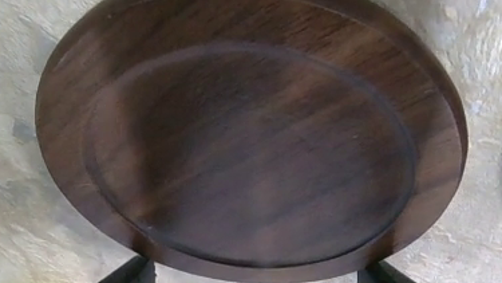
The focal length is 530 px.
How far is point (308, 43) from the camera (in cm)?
8.2
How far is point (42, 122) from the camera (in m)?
0.103
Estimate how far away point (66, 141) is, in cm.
10.6
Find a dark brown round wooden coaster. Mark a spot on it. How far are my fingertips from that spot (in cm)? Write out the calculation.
Where the fingertips would meet: at (255, 264), depth ~ 15.0 cm
Dark brown round wooden coaster: at (245, 121), depth ~ 9.6 cm
Ahead = object depth - fingertip depth = 9.6 - 15.0 = -5.4 cm
Right of the fingertips ~ -0.1 cm
Down from the fingertips ~ -3.2 cm
Straight-line distance = sqrt(ahead**2 + right**2 + down**2) = sqrt((-5.4)**2 + (-0.1)**2 + (-3.2)**2) = 6.3 cm
